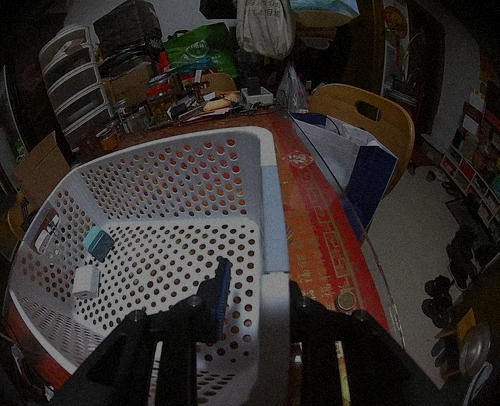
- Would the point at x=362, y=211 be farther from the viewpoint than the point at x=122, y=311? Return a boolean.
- true
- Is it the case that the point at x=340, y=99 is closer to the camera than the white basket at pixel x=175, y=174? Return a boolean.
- false
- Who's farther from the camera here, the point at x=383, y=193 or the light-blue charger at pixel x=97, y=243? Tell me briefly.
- Farther: the point at x=383, y=193
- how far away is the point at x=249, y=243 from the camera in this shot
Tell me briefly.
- Around 8.7 in.
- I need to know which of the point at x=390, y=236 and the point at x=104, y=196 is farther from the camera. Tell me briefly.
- The point at x=390, y=236, I'd say.
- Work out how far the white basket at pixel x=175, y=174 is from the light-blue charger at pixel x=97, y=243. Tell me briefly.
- I'd say 6.3 in.
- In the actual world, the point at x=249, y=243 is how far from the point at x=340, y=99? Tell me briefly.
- The distance is about 22.4 in.
